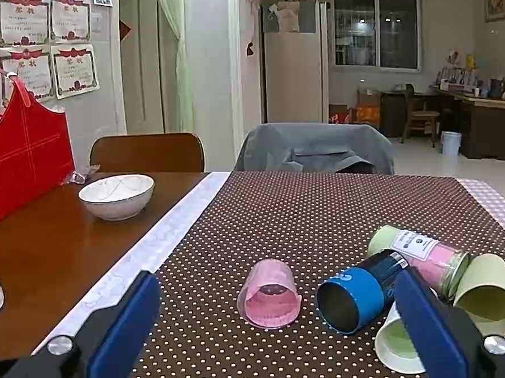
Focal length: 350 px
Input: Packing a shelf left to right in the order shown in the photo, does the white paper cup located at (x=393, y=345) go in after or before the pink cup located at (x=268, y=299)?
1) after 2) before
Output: 1)
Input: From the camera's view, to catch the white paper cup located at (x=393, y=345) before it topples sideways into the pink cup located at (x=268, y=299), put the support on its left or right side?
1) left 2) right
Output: 1)
